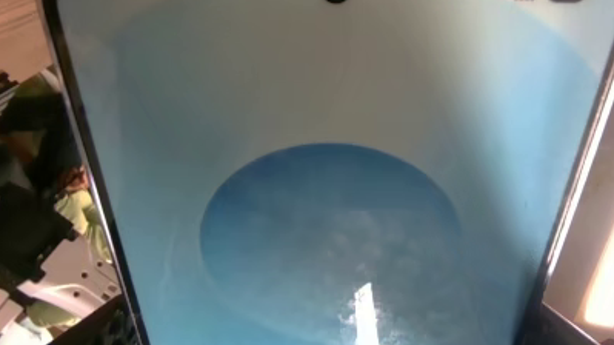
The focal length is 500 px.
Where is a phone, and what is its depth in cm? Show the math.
Location: (339, 88)
Endpoints: (91, 175), (583, 175)
Span in pixels = 583 - 91 = 492 px
True span ≈ 6.9 cm
Distance from the camera = focal length * true span / span in pixels = 500 * 6.9 / 492 = 7.0 cm
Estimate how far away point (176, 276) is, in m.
0.08
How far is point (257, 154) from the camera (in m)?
0.07
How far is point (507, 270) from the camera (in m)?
0.08
